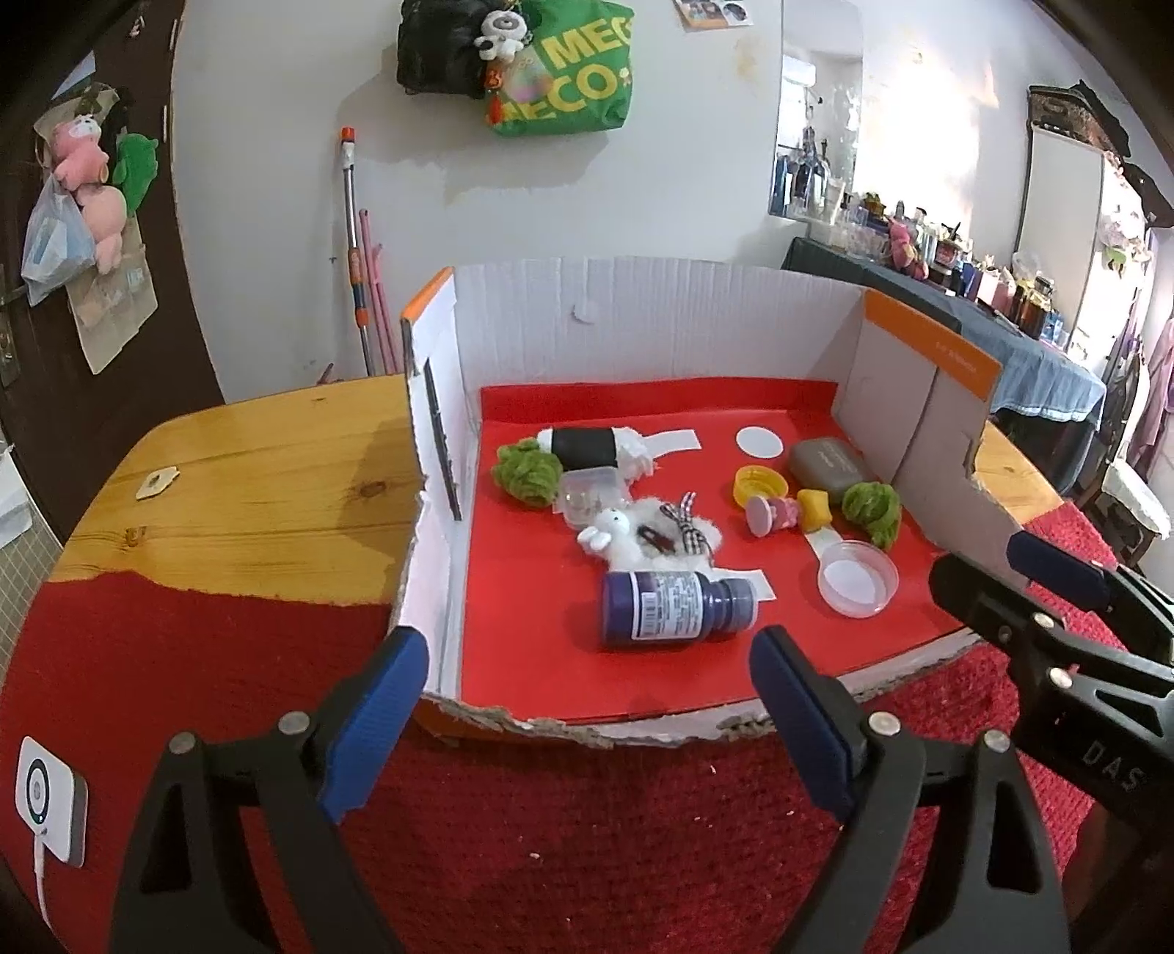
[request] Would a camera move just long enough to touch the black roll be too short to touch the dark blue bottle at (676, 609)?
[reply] No.
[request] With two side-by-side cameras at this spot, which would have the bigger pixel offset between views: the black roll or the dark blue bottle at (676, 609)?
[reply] The dark blue bottle.
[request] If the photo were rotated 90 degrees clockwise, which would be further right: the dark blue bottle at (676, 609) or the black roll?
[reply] The black roll.
